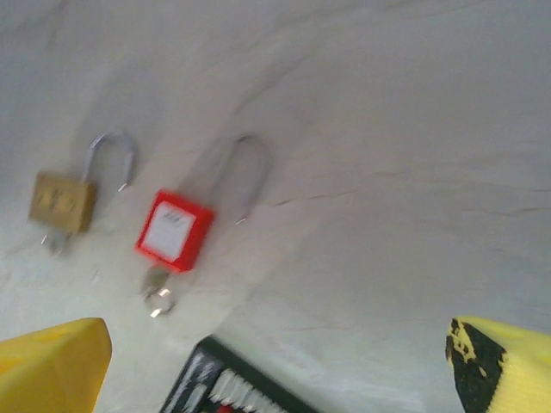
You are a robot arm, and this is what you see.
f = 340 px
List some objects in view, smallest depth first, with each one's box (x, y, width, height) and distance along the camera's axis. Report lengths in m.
1. red padlock: [135, 135, 136, 138]; 0.221 m
2. brass padlock: [28, 134, 107, 122]; 0.252 m

